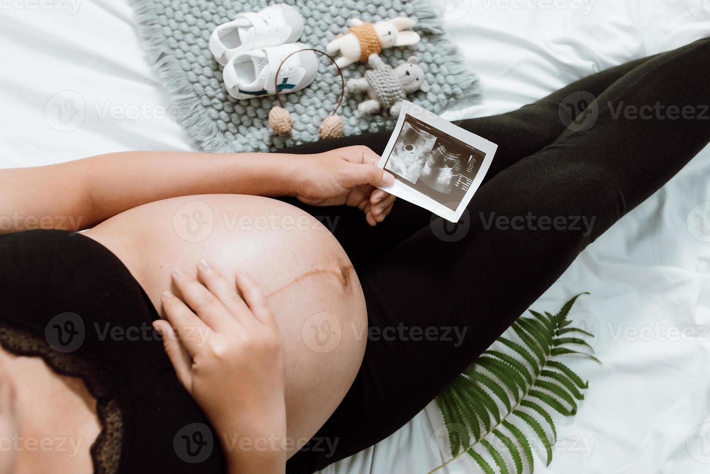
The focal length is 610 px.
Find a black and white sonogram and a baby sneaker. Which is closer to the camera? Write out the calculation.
Black and white sonogram: pixel (434, 162), depth: about 61.9 cm
Baby sneaker: pixel (255, 31), depth: about 74.6 cm
Depths: 61.9 < 74.6
Closer to the camera: black and white sonogram
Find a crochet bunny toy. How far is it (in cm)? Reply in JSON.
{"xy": [371, 39], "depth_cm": 77.0}
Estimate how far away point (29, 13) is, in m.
0.74
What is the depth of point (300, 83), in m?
0.77
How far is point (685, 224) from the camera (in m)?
0.78
